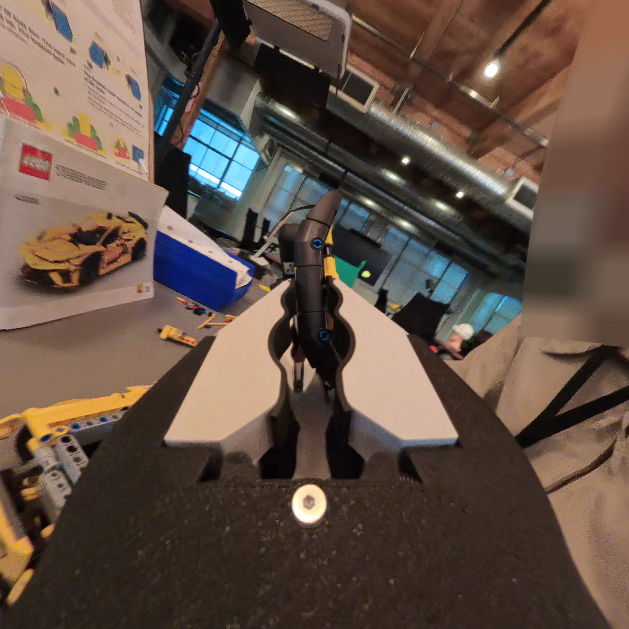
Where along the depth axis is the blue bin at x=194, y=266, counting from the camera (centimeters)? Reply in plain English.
The camera is separated from the blue bin at x=194, y=266 by 59.0 cm.
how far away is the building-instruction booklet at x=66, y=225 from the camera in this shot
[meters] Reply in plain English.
Relative to the camera, the building-instruction booklet at x=66, y=225 sits at a depth of 0.311 m.
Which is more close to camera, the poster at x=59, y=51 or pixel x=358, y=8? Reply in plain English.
Of the poster at x=59, y=51 and pixel x=358, y=8, the shallower in depth is the poster at x=59, y=51.
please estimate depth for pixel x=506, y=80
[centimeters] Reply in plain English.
The distance between the lens and pixel x=506, y=80 is 286.8 cm.
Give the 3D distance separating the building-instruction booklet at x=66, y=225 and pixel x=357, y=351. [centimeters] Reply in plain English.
The estimated distance from pixel x=357, y=351 to the building-instruction booklet at x=66, y=225 is 38.0 cm.
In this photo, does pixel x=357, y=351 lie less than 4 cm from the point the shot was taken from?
no
